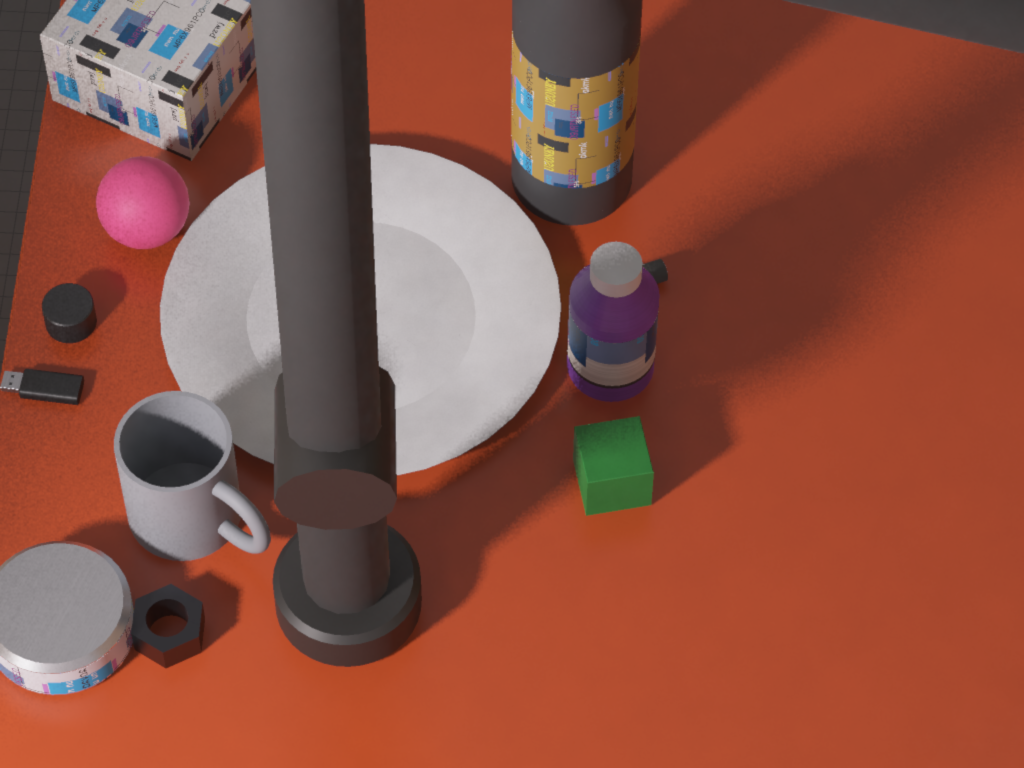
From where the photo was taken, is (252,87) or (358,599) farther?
(252,87)

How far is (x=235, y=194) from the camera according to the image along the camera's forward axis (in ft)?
6.60

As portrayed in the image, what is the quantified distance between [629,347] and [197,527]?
273 mm

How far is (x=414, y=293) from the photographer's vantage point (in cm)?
198.5

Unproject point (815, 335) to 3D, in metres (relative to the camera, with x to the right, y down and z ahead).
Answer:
(0.185, -0.029, 1.975)

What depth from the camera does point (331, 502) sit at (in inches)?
67.13

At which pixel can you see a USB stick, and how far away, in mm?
[44, 386], 1943 mm

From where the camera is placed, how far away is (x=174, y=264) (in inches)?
78.04

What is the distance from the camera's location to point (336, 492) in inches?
66.79

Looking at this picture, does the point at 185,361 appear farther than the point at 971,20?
Yes

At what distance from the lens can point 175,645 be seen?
1.84 m

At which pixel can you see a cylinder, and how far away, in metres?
(69,313), 1.957 metres

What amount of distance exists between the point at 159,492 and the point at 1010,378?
521mm

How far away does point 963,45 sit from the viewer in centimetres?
209.2

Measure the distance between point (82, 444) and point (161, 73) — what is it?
0.24m

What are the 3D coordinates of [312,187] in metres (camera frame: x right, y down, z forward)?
(-0.091, -0.090, 1.481)

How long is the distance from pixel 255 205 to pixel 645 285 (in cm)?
27.2

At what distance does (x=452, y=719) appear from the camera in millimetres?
1837

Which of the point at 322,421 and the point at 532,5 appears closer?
the point at 322,421
